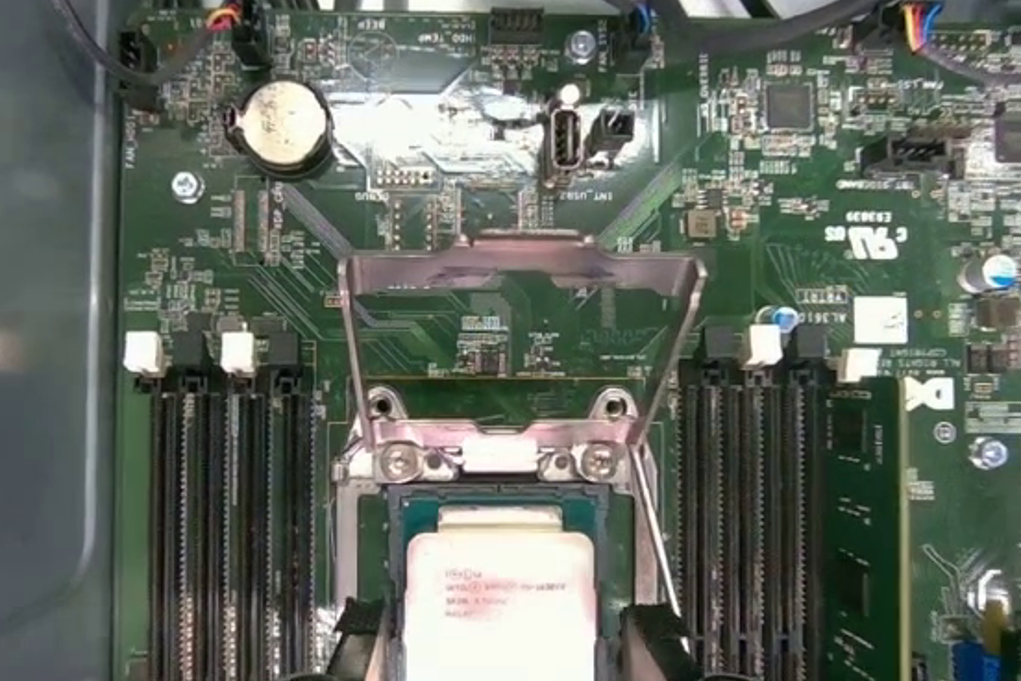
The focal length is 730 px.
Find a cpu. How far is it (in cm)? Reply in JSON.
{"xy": [498, 628], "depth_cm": 16.8}
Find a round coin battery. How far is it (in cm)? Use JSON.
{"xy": [280, 130], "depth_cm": 17.2}
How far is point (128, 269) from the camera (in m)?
0.18
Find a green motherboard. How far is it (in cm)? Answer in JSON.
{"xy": [801, 193], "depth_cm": 18.2}
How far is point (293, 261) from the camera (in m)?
0.18
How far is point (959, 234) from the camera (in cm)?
18.3
